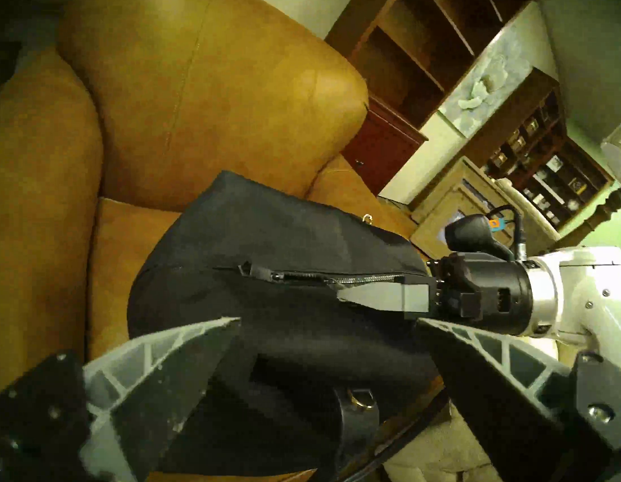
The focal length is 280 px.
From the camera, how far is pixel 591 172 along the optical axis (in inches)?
115.72

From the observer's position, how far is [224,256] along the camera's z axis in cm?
21.6

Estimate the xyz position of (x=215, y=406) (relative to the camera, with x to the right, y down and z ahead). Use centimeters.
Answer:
(-7.4, 12.7, 19.8)

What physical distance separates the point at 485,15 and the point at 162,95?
2.24 meters

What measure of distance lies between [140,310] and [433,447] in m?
0.92

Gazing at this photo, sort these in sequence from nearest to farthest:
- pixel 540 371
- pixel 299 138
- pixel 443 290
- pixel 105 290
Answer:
pixel 540 371, pixel 443 290, pixel 105 290, pixel 299 138

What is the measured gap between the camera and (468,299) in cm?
18.3

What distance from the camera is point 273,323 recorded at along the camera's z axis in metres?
0.17

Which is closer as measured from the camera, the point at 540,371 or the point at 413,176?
the point at 540,371

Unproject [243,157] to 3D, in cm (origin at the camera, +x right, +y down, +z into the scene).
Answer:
(-15.2, -19.0, 62.4)

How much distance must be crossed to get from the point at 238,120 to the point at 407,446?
105.0 cm

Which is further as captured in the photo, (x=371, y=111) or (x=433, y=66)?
(x=433, y=66)

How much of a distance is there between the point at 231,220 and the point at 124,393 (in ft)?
0.61

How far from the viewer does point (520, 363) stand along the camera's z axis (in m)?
0.07

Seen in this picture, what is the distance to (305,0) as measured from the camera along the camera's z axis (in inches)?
51.98

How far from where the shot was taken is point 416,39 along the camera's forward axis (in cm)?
167.6

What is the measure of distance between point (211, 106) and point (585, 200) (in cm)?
479.7

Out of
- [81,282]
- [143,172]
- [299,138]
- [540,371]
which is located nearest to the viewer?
[540,371]

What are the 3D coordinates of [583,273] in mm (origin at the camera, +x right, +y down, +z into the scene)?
(250, 29, 203)

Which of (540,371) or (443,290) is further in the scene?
(443,290)

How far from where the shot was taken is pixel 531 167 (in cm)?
355.9

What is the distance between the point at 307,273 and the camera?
25.4cm

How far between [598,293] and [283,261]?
11.30 inches
